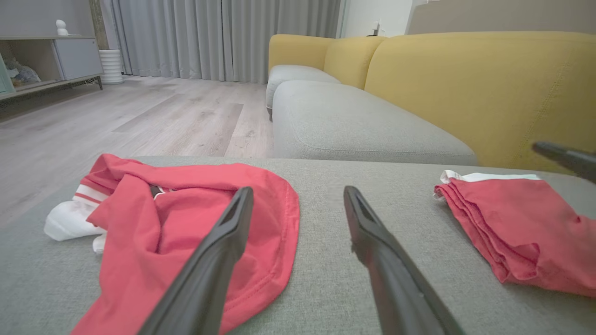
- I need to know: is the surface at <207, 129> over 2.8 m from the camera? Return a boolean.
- false
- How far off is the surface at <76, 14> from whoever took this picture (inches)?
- 84.4 in
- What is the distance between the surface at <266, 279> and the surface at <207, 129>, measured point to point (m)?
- 1.520 m
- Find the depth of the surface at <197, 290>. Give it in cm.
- 5.7 cm
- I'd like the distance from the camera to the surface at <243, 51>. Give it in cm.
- 317.0 cm
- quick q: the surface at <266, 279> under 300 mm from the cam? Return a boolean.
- true
